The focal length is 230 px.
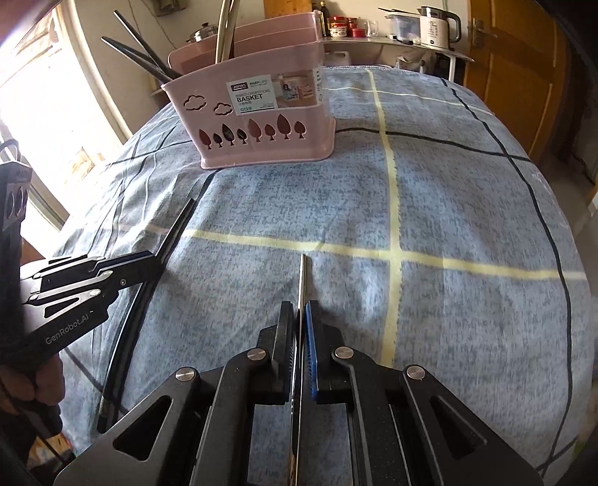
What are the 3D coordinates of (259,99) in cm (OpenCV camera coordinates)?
(-3.1, -12.6, 16.0)

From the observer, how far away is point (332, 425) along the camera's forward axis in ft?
0.30

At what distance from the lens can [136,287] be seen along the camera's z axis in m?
0.16

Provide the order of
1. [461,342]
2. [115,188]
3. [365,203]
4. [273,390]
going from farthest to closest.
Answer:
[115,188]
[365,203]
[461,342]
[273,390]

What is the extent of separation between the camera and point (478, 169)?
6.43 inches

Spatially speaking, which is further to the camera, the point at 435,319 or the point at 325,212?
the point at 325,212

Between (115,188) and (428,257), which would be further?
(115,188)

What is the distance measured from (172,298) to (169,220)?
0.277ft

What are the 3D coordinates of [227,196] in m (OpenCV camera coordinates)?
(-0.061, -0.048, 0.192)

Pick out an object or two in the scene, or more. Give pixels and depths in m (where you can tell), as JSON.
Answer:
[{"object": "kettle", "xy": [435, 24]}, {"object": "metal chopstick", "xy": [304, 276], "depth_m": 0.139}]

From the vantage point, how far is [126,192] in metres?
0.25

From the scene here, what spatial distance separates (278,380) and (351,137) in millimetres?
225

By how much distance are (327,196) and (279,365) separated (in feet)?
0.43

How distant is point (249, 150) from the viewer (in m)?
0.21

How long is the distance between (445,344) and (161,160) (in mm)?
370

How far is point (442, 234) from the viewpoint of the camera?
136 mm

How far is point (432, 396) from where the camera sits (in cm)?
5.1

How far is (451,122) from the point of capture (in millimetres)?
216
